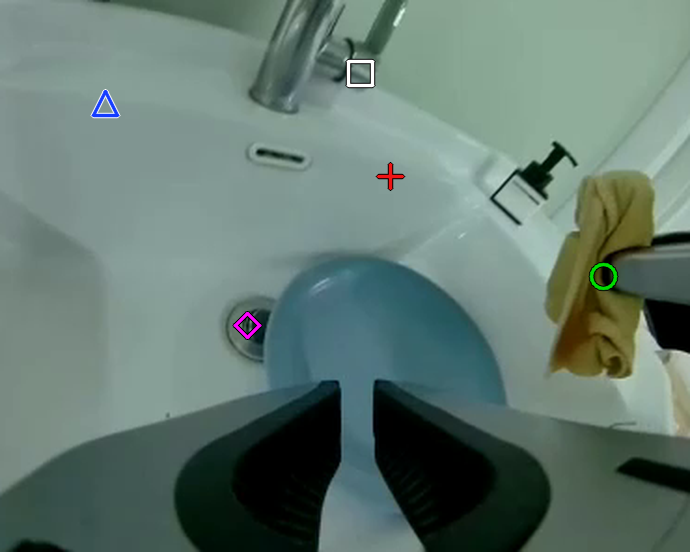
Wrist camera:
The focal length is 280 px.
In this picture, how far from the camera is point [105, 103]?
Roughly 132 mm from the viewpoint.

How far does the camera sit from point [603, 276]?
About 134 mm.

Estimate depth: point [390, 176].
Approximately 277 mm.

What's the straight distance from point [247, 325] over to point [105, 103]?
Straight line: 204 mm.

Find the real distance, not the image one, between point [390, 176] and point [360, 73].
Close to 106 mm.

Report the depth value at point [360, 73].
Approximately 218 mm.

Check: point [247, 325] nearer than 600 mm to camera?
yes

